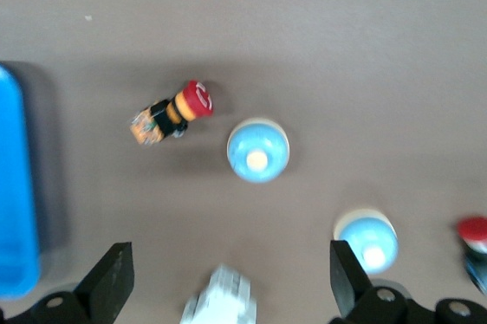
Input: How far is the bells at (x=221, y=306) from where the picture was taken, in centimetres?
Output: 35.9
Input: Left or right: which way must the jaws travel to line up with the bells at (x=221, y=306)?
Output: left
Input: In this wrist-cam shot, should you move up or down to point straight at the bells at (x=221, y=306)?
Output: down
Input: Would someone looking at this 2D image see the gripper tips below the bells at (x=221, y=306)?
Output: no
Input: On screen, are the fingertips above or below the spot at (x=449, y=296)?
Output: above
